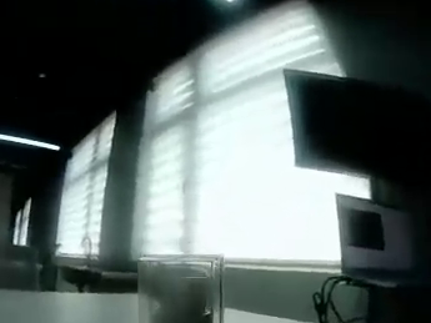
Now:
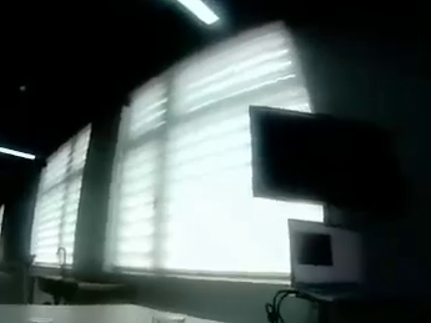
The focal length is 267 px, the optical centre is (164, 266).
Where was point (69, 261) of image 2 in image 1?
[95, 251]
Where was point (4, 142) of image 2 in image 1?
[25, 133]
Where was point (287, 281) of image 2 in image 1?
[333, 268]
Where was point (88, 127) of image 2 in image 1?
[112, 116]
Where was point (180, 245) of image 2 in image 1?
[211, 230]
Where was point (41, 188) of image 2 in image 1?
[67, 180]
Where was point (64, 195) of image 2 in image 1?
[90, 184]
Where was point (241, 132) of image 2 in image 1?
[274, 110]
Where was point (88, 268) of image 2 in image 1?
[114, 258]
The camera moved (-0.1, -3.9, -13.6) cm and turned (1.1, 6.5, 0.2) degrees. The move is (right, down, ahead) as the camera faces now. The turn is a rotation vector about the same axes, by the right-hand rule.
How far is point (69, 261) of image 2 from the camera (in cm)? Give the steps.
Same point in image 1: (95, 251)
Lens distortion: too large to triangulate
Depth: about 276.6 cm
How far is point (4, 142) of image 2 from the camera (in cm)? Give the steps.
Same point in image 1: (25, 133)
Lens distortion: too large to triangulate
Depth: about 309.6 cm
